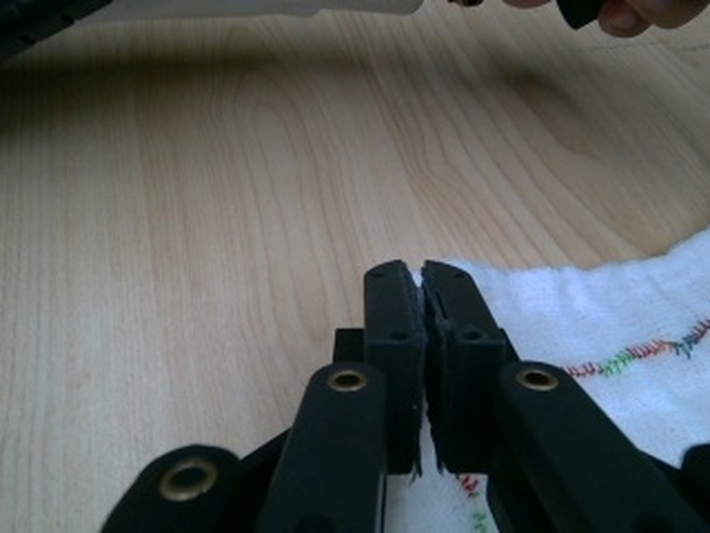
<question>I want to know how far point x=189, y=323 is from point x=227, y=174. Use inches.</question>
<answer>2.3</answer>
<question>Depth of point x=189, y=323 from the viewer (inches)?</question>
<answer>5.6</answer>
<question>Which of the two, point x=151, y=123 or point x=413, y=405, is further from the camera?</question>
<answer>point x=151, y=123</answer>
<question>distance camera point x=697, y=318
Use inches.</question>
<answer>6.2</answer>
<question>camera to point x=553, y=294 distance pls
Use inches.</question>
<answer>6.2</answer>
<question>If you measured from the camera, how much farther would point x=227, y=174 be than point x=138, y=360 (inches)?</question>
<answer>1.5</answer>
